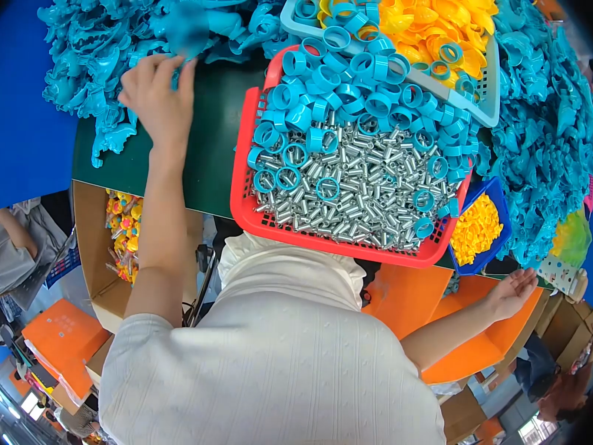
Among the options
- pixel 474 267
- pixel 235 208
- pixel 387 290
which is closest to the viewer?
pixel 235 208

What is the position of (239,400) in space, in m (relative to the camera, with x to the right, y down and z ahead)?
(-0.039, 0.128, 0.124)

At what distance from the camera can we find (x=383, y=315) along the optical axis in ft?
1.95

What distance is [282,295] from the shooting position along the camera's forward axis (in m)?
0.22

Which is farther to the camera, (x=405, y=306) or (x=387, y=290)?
(x=387, y=290)

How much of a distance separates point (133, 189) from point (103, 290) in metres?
0.80

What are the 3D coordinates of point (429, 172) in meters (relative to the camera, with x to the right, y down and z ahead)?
(0.160, -0.060, 0.238)

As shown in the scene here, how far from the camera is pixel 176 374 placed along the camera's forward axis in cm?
12.8

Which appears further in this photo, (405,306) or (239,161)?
(405,306)

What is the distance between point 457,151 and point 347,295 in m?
0.26

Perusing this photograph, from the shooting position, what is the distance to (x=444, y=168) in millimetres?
227

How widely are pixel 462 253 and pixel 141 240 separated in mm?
490

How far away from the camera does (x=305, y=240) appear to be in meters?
0.27

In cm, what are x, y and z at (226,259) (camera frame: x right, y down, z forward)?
(-13.4, 7.0, 42.3)

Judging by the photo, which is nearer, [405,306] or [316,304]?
[316,304]

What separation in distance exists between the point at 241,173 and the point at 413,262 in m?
0.24

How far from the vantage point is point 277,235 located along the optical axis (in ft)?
0.87

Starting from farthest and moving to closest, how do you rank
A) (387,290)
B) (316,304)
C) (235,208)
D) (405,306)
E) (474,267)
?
1. (387,290)
2. (405,306)
3. (474,267)
4. (235,208)
5. (316,304)

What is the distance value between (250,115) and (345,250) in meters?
0.19

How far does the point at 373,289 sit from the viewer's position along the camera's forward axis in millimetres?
693

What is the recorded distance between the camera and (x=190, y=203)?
1.034ft

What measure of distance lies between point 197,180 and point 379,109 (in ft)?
0.85

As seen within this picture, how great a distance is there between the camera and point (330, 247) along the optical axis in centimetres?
27.2
